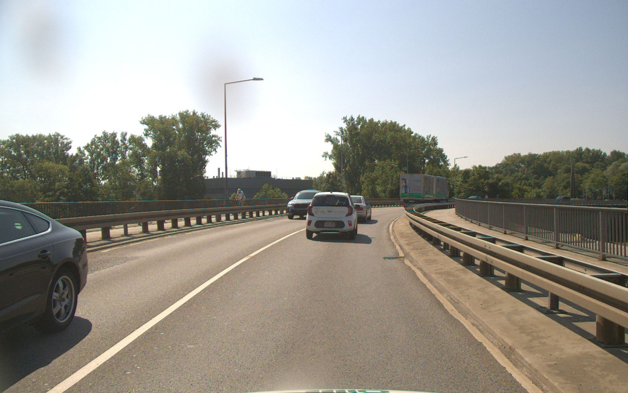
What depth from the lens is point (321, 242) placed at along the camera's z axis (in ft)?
52.2

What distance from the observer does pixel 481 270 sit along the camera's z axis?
911 centimetres

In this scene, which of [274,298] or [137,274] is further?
[137,274]

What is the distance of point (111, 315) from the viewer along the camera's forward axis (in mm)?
6210

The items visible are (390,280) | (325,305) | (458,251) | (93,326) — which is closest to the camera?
(93,326)

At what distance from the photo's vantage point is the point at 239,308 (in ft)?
21.7

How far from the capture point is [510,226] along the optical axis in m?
17.0

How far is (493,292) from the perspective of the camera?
7305mm

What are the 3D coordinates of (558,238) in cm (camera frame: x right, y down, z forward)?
(576, 103, 1272)

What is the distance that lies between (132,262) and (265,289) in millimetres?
4048

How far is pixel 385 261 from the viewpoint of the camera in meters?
11.4

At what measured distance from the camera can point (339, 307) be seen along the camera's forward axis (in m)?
6.82

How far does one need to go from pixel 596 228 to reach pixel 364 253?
502 cm

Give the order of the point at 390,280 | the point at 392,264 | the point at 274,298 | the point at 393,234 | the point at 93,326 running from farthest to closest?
1. the point at 393,234
2. the point at 392,264
3. the point at 390,280
4. the point at 274,298
5. the point at 93,326

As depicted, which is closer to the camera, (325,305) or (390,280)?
(325,305)

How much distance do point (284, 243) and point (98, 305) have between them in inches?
344

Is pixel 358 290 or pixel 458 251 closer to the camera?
pixel 358 290

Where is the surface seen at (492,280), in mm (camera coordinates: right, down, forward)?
(2657, 1270, 8081)

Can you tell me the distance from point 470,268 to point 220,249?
21.1ft

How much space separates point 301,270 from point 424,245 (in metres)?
5.04

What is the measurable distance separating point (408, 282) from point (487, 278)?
125cm

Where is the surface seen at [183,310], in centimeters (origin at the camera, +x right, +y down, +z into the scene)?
(-168, 138, 651)

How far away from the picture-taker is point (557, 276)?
5413 mm
